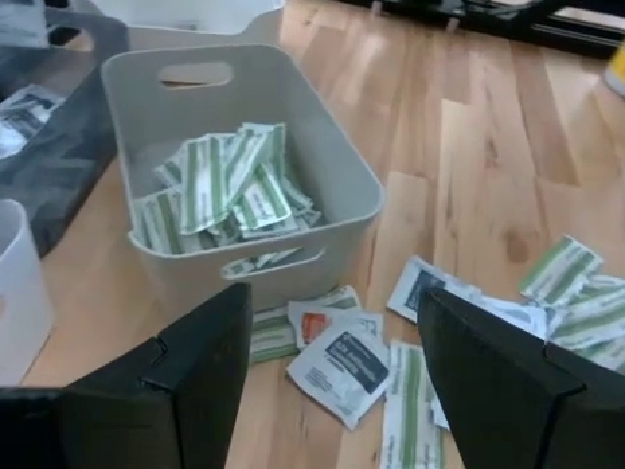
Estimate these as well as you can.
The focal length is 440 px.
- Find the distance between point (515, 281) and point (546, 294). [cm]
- 2.2 centimetres
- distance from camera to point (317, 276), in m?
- 0.264 metres
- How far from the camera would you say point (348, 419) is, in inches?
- 9.3 inches
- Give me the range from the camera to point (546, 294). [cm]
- 31.4 centimetres
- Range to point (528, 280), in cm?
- 32.2 centimetres
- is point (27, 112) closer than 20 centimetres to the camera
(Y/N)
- N
